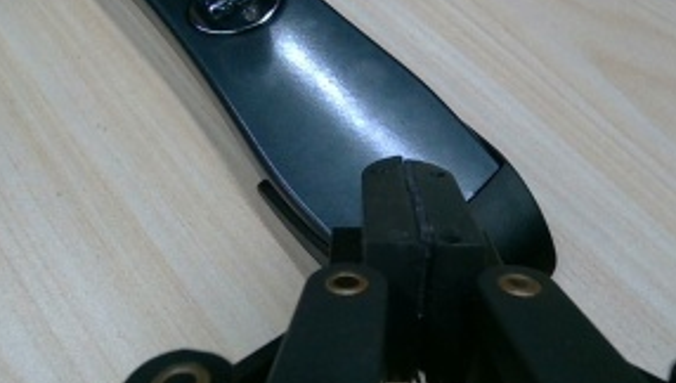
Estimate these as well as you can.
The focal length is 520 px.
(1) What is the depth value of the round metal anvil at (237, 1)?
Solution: 14.0 centimetres
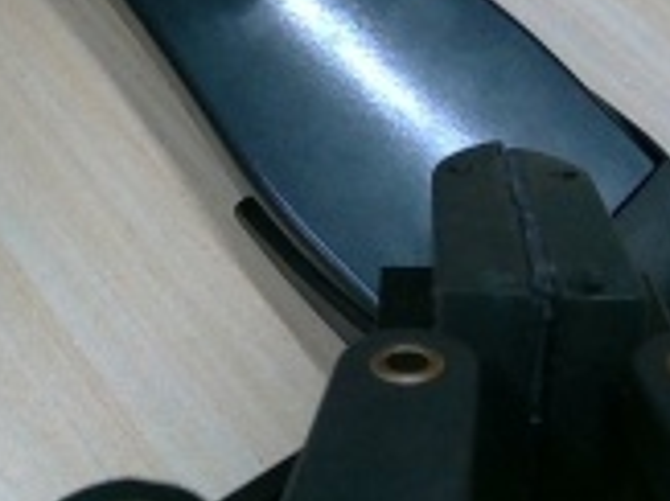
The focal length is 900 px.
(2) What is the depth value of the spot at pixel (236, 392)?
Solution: 12.5 centimetres
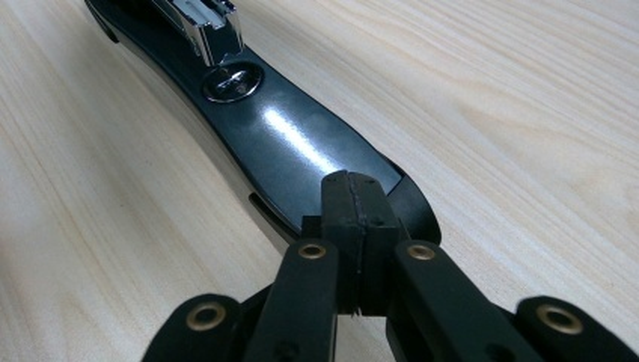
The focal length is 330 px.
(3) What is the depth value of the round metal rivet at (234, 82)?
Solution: 14.3 centimetres
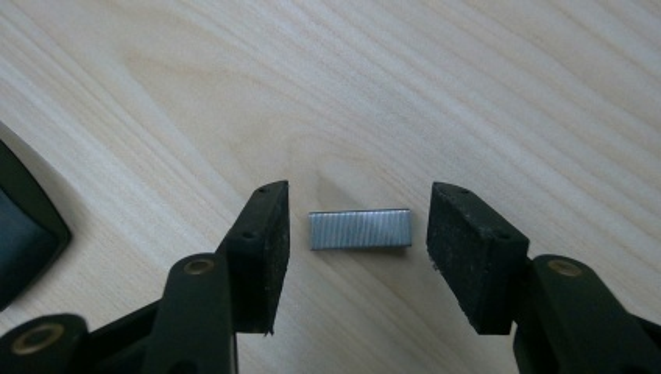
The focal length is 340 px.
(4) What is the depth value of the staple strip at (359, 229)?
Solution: 11.5 centimetres
